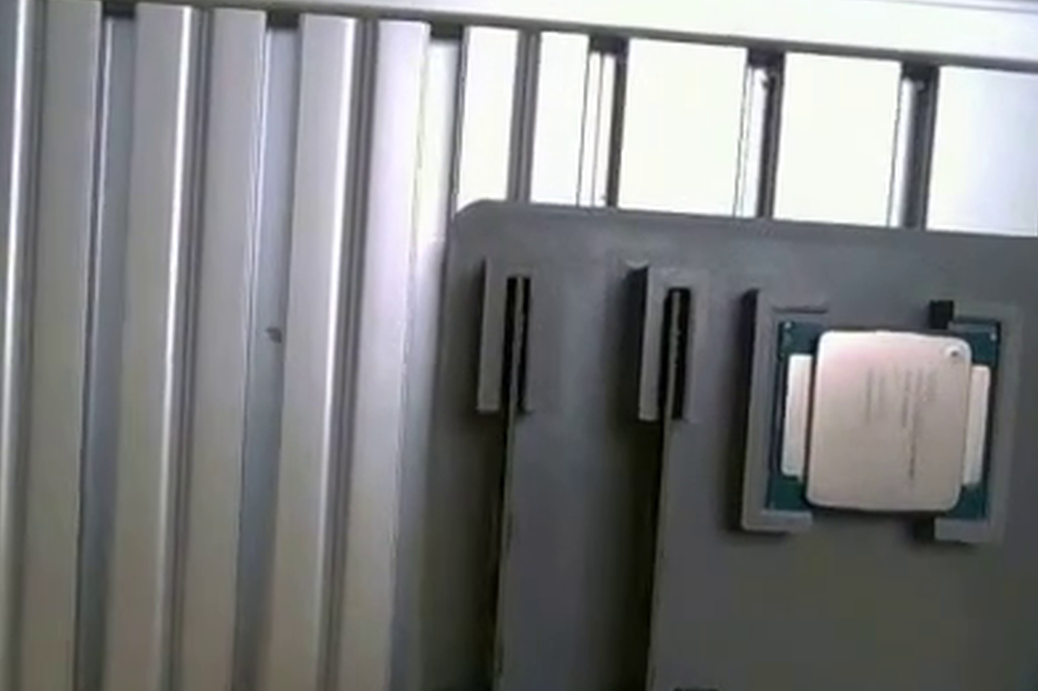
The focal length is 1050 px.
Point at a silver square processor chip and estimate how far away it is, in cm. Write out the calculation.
Location: (893, 392)
Endpoints: (884, 511), (894, 334)
Size in the image = √((894 - 884)² + (511 - 334)²) = 177 px
True size ≈ 4.2 cm
Distance from the camera = focal length × true size / size in the image = 1050 × 4.2 / 177 = 24.9 cm
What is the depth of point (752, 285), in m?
0.256
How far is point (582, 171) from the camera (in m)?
0.262
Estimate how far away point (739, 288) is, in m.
0.256
